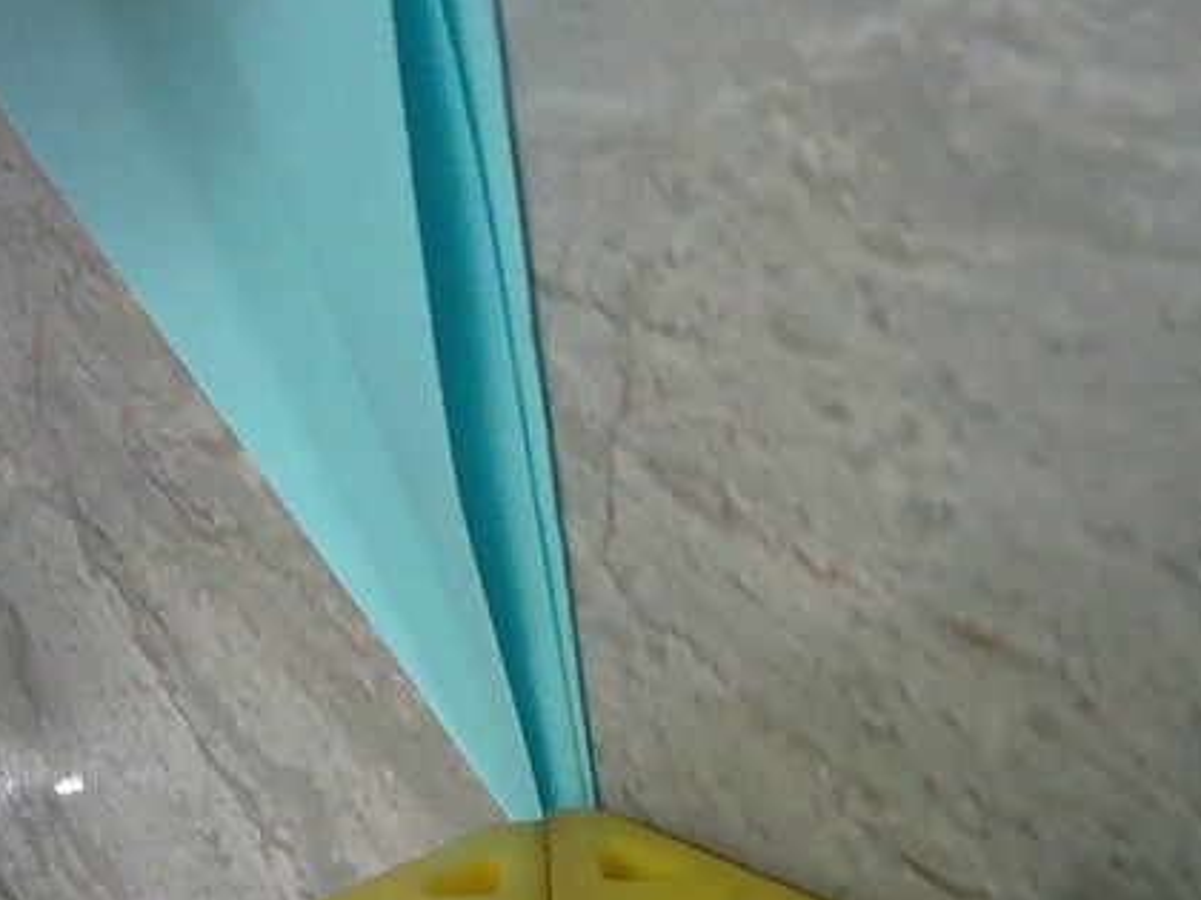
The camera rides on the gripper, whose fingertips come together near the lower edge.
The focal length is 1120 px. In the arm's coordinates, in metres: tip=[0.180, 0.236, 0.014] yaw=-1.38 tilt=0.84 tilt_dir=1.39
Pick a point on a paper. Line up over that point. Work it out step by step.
Paper: at (238, 21)
Going straight down, the gripper lands at: (578, 860)
Gap right in the picture ≈ -0.039 m
Gap up in the picture ≈ 0.074 m
Picture right, in the arm's axes = (cos(yaw), sin(yaw)) = (cos(-1.38), sin(-1.38)) = (0.190, -0.982)
Picture up, in the arm's axes = (-sin(yaw), cos(yaw)) = (0.982, 0.190)
Move = gap right × picture right + gap up × picture up = -0.039 × (0.190, -0.982) + 0.074 × (0.982, 0.190) = (0.065, 0.052) m
Target = tip + move = (0.180, 0.236) + (0.065, 0.052) = (0.245, 0.288) m
Length of the move = √(0.065² + 0.052²) = 0.083 m
Lined up already (within 0.02 m)? 0.083 ≥ 0.02, so no
